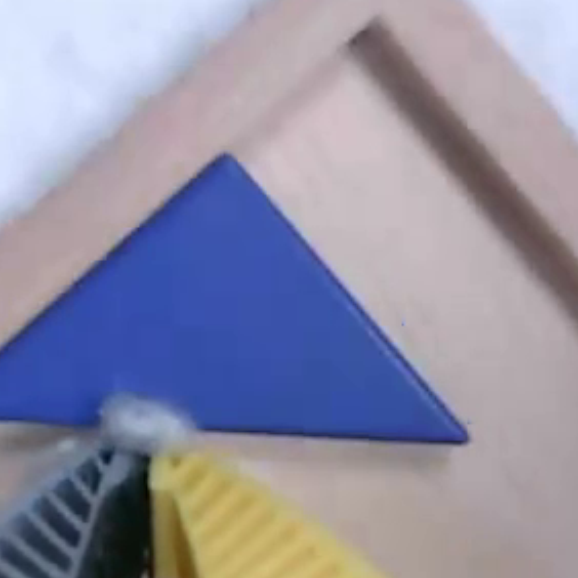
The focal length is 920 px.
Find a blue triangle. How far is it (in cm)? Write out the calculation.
Position in the image: (208, 314)
Opposite edges: (201, 428), (214, 162)
Size in pixels = sqrt((214 - 201)**2 + (428 - 162)**2) = 266 px
Actual size ~ 3.3 cm
Depth = focal length * actual size / size in pixels = 920 * 3.3 / 266 = 11.4 cm
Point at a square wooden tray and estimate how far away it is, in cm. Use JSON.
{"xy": [511, 76], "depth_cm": 11.6}
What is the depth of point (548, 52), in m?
0.123
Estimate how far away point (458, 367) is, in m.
0.125
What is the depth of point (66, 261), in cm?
11.4
